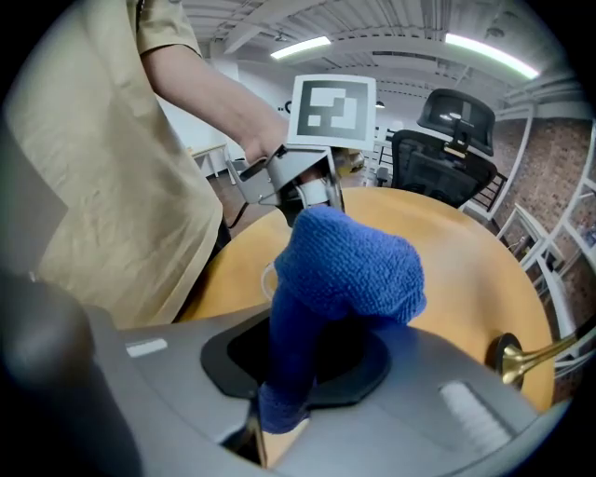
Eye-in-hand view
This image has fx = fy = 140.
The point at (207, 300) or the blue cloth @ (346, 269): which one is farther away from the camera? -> the point at (207, 300)
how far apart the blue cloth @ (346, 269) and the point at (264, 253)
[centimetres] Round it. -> 22 centimetres
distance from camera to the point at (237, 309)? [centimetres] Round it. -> 18 centimetres
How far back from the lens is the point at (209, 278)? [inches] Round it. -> 8 inches
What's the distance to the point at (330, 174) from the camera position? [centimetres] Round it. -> 11 centimetres
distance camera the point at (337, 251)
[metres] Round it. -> 0.06 metres
